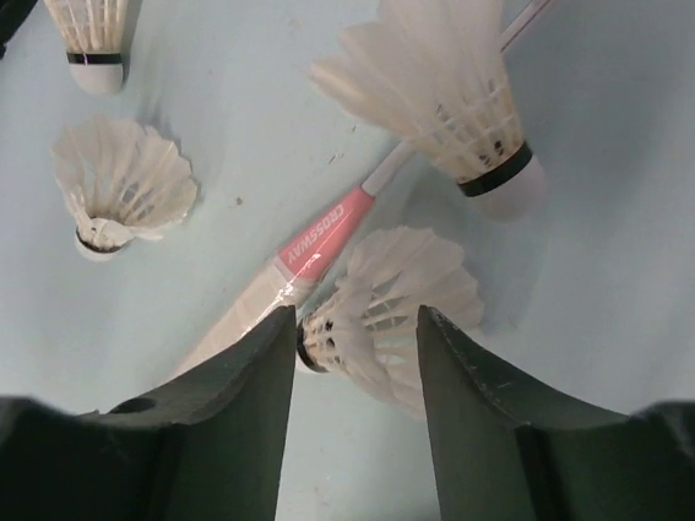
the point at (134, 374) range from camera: 291 millimetres.
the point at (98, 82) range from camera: 263 millimetres.
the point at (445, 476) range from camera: 104 millimetres.
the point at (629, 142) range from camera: 153 millimetres.
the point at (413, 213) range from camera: 192 millimetres.
